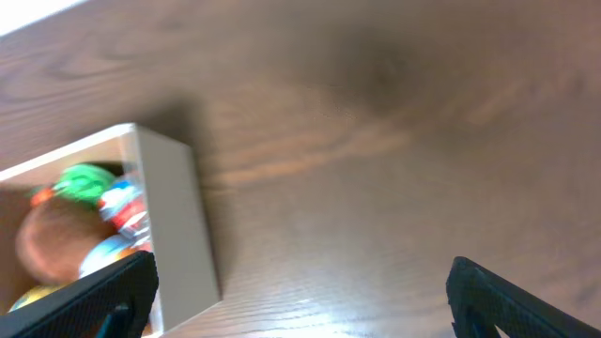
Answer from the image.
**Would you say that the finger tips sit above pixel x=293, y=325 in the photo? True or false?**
True.

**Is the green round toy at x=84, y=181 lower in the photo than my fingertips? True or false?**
False.

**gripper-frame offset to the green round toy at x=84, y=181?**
Left by 22.7cm / down by 7.5cm / forward by 21.1cm.

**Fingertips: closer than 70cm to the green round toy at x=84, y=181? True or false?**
True.

